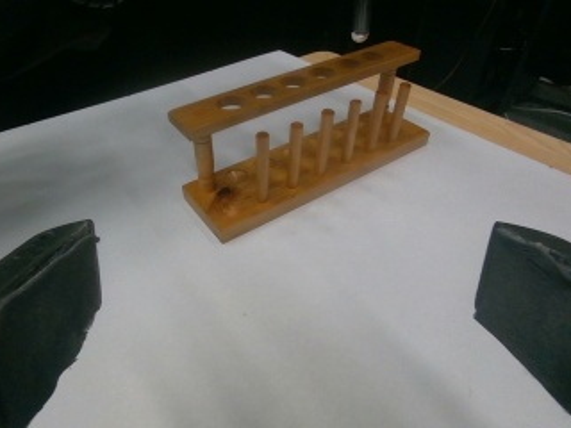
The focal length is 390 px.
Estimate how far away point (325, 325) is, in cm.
24.2
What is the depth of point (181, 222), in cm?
31.9
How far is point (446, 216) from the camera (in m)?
0.311
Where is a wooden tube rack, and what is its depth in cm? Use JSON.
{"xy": [238, 197], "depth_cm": 31.7}
